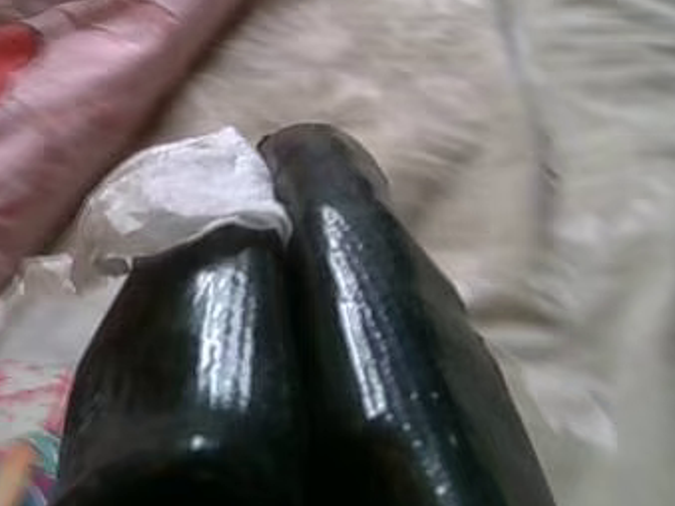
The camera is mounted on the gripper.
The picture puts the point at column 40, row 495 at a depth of 257 mm.
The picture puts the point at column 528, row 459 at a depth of 74 mm.
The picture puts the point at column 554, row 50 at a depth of 421 mm.
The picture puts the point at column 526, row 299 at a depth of 326 mm.
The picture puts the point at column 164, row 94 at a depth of 377 mm.
